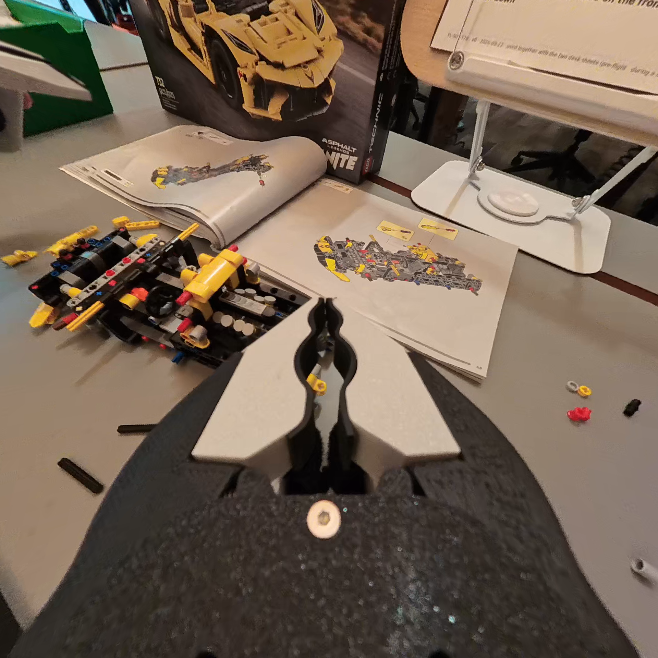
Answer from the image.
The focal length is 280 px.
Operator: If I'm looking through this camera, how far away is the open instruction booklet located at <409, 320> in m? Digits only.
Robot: 0.239
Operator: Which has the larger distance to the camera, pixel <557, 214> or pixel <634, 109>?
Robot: pixel <557, 214>
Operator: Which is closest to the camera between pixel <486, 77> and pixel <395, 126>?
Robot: pixel <486, 77>
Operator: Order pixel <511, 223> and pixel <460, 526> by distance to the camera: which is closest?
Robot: pixel <460, 526>
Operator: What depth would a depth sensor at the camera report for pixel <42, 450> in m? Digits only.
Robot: 0.164
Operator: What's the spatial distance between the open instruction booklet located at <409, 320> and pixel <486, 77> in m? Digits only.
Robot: 0.209
